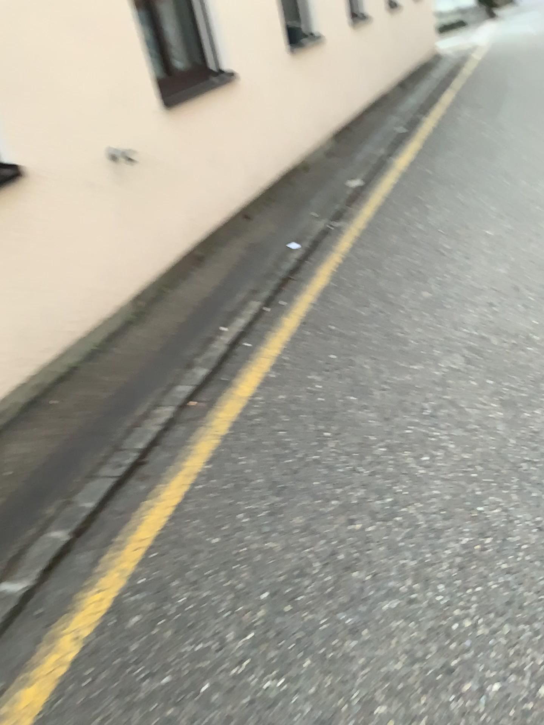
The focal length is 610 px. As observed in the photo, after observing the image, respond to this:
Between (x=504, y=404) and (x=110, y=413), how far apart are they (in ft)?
5.29

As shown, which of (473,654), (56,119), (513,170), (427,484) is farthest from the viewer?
(513,170)

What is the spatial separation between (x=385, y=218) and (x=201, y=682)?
3593 millimetres

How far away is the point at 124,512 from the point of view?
211 cm

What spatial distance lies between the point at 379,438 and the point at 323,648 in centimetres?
84

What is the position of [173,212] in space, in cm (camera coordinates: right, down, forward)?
(-63, -92, 392)

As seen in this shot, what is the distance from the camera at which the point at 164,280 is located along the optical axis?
3.96 meters

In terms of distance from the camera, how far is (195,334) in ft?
10.7

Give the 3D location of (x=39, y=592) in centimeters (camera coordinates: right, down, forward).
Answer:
(-71, 73, 185)

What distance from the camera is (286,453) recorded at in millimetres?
2207

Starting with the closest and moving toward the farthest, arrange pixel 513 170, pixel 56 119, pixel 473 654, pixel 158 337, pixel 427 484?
pixel 473 654 → pixel 427 484 → pixel 56 119 → pixel 158 337 → pixel 513 170

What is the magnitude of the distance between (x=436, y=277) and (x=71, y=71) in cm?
216

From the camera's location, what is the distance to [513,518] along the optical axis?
1.67 metres

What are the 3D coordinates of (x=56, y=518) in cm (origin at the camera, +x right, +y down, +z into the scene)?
(-74, 57, 211)

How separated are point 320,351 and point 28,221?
1474mm

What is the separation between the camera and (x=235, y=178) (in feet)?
15.6

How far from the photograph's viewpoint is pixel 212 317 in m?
3.43

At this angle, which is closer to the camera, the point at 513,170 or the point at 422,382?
the point at 422,382

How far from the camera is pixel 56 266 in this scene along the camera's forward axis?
2.95 m

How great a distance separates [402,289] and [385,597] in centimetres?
201

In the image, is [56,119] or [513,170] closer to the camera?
[56,119]

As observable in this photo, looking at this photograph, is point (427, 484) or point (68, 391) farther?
point (68, 391)

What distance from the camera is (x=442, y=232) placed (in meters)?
3.89
